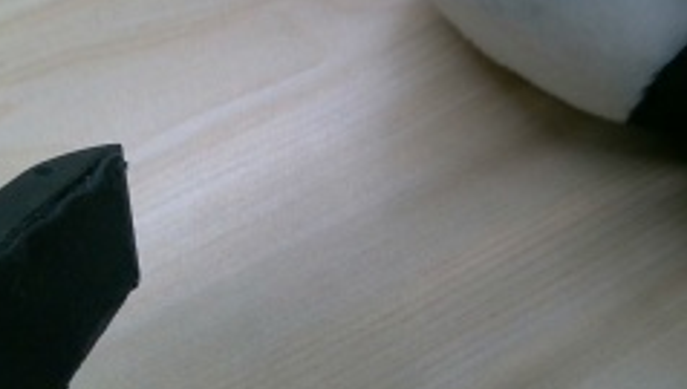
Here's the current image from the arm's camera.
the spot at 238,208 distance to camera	16.3 centimetres
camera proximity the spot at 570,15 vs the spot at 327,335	The spot at 570,15
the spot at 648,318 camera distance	14.6 centimetres
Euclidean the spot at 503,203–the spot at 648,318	4.3 centimetres
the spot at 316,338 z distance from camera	14.9 centimetres
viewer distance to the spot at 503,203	16.0 centimetres
